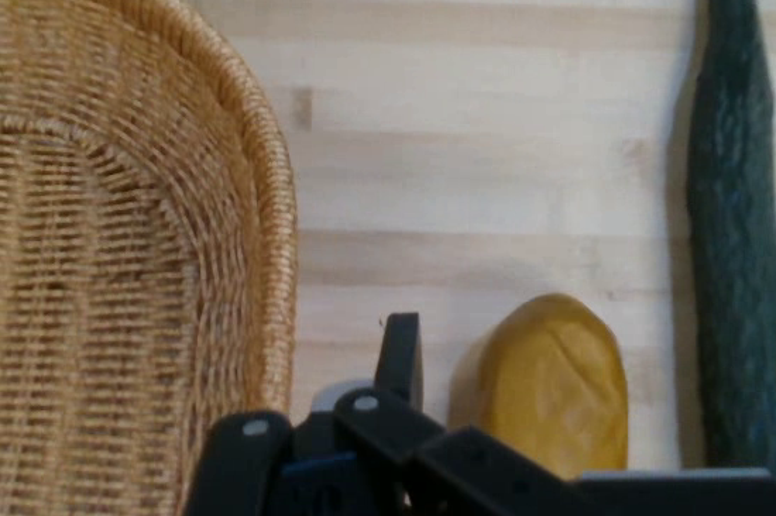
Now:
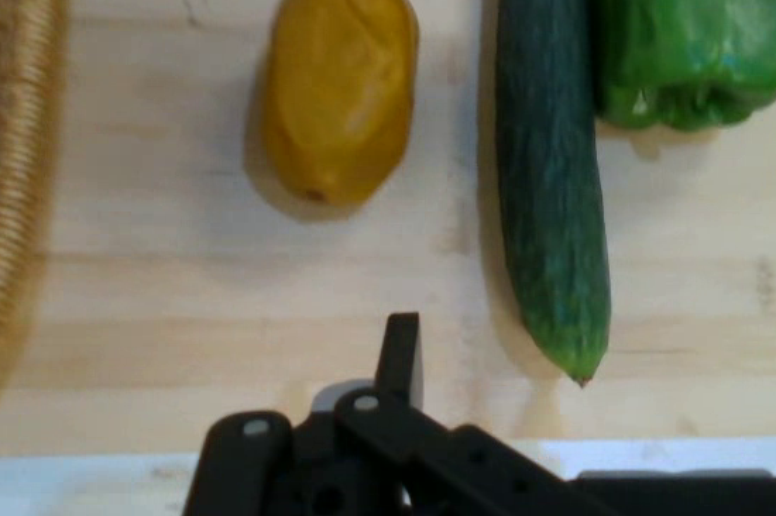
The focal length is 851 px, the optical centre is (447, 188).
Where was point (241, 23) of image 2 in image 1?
[434, 342]
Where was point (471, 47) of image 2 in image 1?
[666, 362]
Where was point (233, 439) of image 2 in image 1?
on the gripper
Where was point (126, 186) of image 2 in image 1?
out of view
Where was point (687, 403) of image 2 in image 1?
out of view
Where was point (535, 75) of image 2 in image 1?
[754, 417]
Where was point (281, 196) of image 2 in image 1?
out of view
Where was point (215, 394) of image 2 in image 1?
out of view
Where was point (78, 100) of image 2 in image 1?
hidden
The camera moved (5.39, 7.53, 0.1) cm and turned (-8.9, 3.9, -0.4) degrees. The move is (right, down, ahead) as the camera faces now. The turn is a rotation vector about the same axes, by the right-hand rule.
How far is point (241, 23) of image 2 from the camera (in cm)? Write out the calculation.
In image 1: (434, 342)
Lens distortion: small
Corrected for the turn = (434, 342) rotated by (8.9, -3.9, 0.4) degrees = (376, 208)
Shift in y = 208 - 23 = 185 px
Pixels from centre = 208 - 188 = 20 px
Depth = (focal length * move down - pixels from centre * move ahead) / shift = (851 * 7.53 - 20 * 0.1) / 185 = (6408.03 - 2) / 185 = 6406.03 / 185 = 34.6 cm
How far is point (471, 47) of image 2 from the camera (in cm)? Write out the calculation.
In image 1: (666, 362)
Lens distortion: small
Corrected for the turn = (666, 362) rotated by (8.9, -3.9, 0.4) degrees = (601, 227)
Shift in y = 227 - 47 = 180 px
Pixels from centre = 227 - 188 = 39 px
Depth = (focal length * move down - pixels from centre * move ahead) / shift = (851 * 7.53 - 39 * 0.1) / 180 = (6408.03 - 3.9) / 180 = 6404.13 / 180 = 35.6 cm
